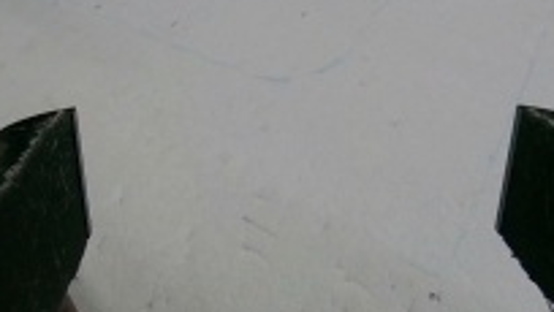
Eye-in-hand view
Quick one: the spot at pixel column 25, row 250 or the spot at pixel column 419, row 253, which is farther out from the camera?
the spot at pixel column 419, row 253
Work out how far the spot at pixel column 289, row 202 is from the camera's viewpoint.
about 7.9 inches
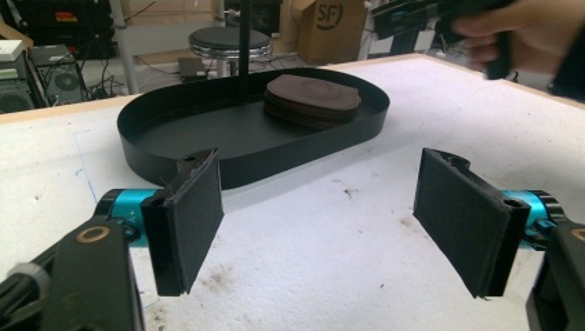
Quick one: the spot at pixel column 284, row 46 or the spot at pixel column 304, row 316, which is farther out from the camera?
the spot at pixel column 284, row 46
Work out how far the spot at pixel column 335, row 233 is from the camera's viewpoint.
about 8.4 inches
